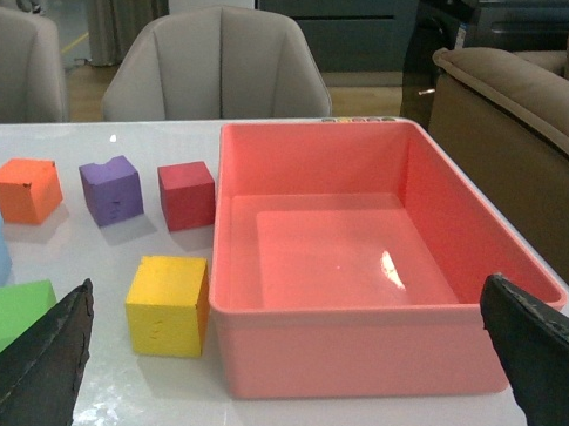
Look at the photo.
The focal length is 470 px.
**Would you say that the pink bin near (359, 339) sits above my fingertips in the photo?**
No

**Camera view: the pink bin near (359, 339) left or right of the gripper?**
Right

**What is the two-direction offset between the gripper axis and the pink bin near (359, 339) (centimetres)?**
Right: 8.2 cm / down: 18.4 cm

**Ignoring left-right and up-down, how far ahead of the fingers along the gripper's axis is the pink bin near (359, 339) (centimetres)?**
15.1 cm

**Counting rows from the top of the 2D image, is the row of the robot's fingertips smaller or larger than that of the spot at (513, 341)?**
Smaller

